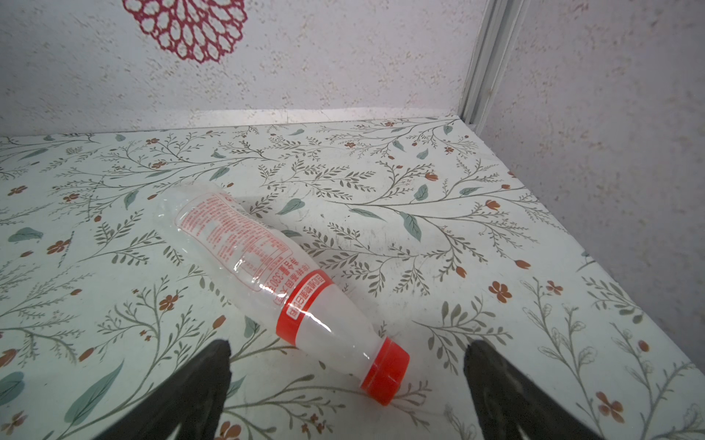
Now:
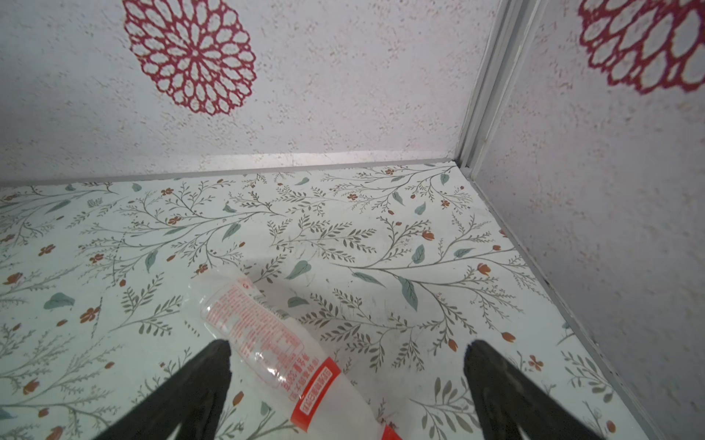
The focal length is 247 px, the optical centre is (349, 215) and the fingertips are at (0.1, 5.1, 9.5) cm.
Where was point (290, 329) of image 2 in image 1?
[277, 237]
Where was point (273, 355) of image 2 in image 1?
[256, 257]
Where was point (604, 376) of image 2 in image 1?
[632, 299]
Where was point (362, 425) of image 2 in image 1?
[359, 335]
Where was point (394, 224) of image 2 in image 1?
[395, 167]
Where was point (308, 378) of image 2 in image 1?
[297, 281]
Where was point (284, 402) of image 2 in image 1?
[269, 309]
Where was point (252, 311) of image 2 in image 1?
[233, 219]
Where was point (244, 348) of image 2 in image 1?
[223, 252]
